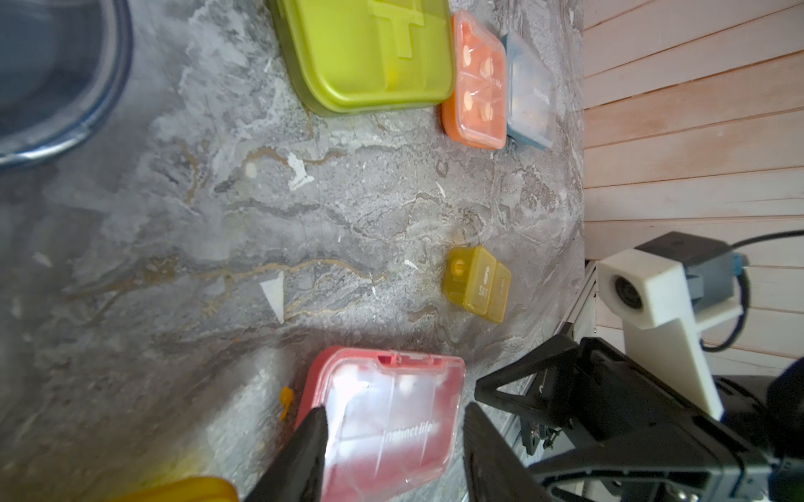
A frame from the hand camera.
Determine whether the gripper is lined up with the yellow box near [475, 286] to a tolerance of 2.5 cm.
no
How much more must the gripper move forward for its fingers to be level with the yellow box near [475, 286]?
Still 9.3 cm.
